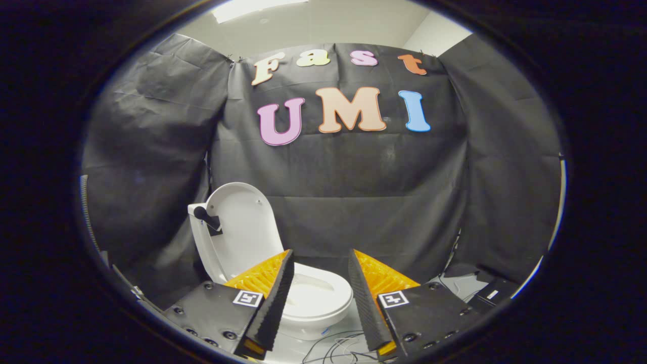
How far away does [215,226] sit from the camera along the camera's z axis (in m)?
0.42

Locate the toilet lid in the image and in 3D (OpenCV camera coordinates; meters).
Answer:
(242, 227), at (-0.306, 0.158, 0.521)

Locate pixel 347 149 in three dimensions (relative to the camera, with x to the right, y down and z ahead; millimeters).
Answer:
(92, -220, 785)

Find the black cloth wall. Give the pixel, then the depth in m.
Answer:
(379, 202), 0.780 m

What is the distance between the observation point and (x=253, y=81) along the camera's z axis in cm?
81.7

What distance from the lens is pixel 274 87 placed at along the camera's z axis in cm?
80.2

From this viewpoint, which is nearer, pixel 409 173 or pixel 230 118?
pixel 409 173

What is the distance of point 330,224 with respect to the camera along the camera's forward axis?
808 mm

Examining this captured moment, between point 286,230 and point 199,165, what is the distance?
2.285ft

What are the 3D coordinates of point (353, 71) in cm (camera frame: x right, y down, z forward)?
(15.1, -79.9, 73.1)

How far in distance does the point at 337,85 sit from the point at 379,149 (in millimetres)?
472

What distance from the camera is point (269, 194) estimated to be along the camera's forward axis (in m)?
0.85

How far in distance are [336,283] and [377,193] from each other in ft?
1.67

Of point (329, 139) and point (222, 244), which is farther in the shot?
point (329, 139)

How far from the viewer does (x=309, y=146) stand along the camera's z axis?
2.662 ft

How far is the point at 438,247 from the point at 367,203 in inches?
20.71

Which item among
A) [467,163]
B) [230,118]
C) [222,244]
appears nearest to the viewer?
[222,244]

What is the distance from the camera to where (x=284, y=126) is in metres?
0.82

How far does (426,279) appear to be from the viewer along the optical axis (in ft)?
2.39
